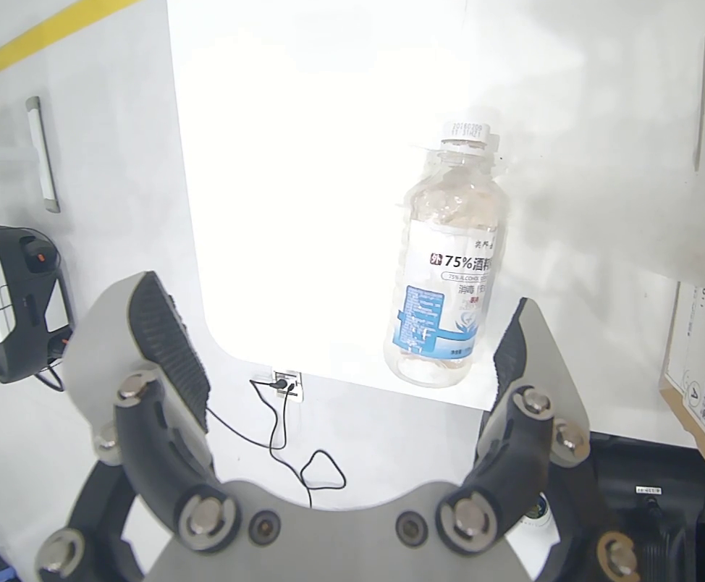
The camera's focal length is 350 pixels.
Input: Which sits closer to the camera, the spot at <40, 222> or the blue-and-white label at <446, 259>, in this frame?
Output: The blue-and-white label at <446, 259>.
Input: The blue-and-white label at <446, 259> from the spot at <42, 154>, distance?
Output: 73.4 inches.
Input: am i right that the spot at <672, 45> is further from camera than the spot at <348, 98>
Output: No.
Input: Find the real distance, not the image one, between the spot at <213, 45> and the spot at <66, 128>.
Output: 58.3 inches.
